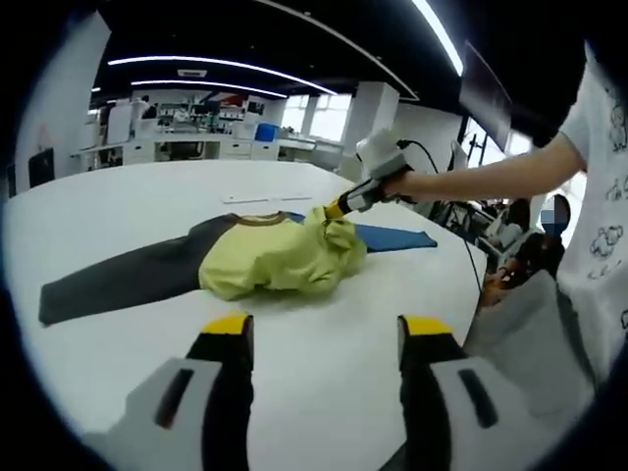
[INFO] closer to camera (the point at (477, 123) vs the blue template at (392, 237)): the blue template at (392, 237)
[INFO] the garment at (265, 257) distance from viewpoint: 250 mm
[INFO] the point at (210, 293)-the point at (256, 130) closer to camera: the point at (210, 293)
